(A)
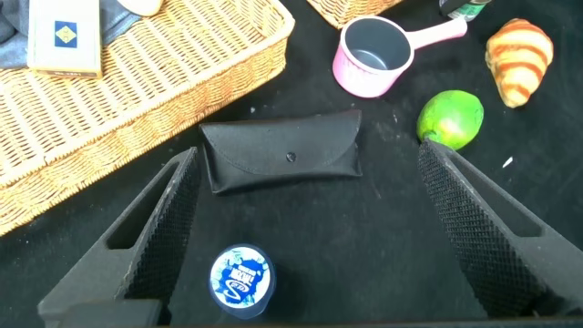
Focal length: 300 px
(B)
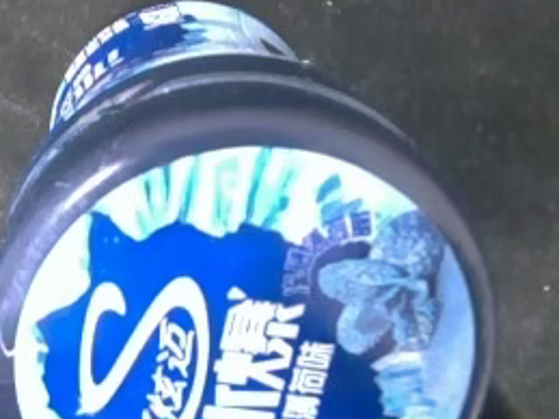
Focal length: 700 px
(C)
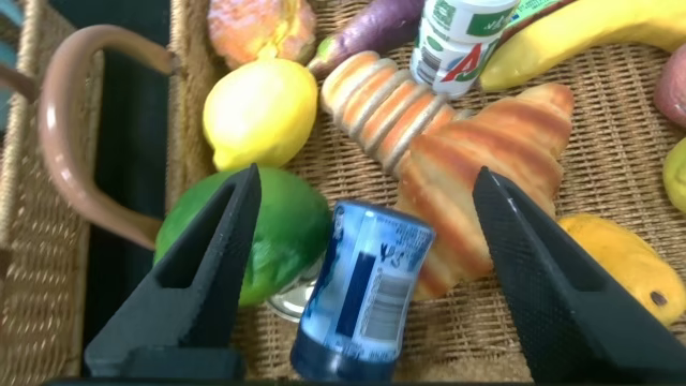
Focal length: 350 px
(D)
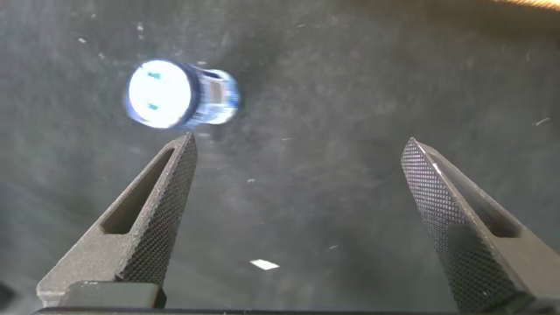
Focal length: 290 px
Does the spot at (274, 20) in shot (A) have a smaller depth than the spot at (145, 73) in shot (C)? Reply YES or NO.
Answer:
NO
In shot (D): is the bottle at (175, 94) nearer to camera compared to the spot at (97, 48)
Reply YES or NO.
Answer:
YES
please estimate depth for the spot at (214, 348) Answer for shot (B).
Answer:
64 millimeters
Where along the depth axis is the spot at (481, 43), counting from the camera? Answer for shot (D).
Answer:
202 millimeters
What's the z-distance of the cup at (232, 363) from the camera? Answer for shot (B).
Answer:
65 millimeters
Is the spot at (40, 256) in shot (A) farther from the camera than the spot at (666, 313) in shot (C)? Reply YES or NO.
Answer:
YES
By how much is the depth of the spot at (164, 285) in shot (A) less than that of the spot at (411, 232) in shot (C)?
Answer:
62 millimeters
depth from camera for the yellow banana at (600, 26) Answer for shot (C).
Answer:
239 millimeters
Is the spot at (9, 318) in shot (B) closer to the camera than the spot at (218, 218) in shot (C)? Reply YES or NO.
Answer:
YES
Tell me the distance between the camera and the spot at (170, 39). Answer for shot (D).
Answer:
267 millimeters
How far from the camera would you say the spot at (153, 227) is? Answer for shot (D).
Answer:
88 millimeters
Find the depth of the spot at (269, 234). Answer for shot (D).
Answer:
275 millimeters
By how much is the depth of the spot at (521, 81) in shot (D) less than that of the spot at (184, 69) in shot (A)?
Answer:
149 millimeters
